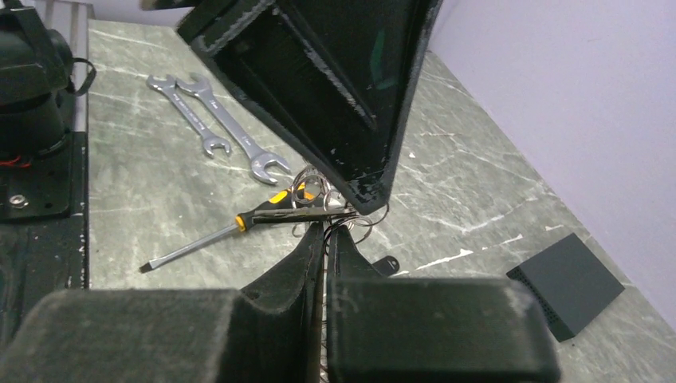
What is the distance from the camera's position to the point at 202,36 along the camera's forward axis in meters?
0.083

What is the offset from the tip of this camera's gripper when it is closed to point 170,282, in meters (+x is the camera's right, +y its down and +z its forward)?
(-0.158, 0.068, 0.173)

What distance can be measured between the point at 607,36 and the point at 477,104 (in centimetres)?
25.4

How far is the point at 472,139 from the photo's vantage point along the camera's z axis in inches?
25.79

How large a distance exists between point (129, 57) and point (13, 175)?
244 mm

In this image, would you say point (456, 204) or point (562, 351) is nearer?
point (562, 351)

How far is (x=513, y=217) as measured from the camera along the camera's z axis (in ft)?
1.802

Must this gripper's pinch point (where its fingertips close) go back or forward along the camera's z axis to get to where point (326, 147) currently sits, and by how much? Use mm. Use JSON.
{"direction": "back", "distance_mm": 36}

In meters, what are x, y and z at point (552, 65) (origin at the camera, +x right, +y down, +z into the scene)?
(0.377, -0.224, 0.620)

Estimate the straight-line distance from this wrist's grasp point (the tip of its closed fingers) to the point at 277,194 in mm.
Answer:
259

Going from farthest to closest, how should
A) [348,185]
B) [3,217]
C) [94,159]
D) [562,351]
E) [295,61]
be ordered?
[562,351] → [94,159] → [3,217] → [348,185] → [295,61]

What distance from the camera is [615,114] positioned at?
1.781ft

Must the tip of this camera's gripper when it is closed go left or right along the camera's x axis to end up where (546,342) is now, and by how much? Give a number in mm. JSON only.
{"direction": "right", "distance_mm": 24}

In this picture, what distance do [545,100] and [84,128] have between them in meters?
0.723

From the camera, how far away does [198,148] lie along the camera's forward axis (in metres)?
0.432

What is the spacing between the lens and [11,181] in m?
0.322

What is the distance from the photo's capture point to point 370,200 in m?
0.128

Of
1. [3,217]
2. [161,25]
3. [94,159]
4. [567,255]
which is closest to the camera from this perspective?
[3,217]

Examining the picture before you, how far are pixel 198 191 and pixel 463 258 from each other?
34.5cm

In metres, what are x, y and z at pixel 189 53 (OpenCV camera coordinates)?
(-0.245, -0.216, 0.543)

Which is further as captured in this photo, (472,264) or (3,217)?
(472,264)

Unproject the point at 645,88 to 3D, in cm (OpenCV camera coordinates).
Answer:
(44.6, -15.1, 50.7)

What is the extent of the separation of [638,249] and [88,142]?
0.782 metres

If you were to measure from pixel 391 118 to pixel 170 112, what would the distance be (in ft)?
1.412

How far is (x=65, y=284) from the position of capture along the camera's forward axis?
293 mm

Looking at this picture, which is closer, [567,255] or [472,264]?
[472,264]

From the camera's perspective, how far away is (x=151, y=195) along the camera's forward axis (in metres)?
0.372
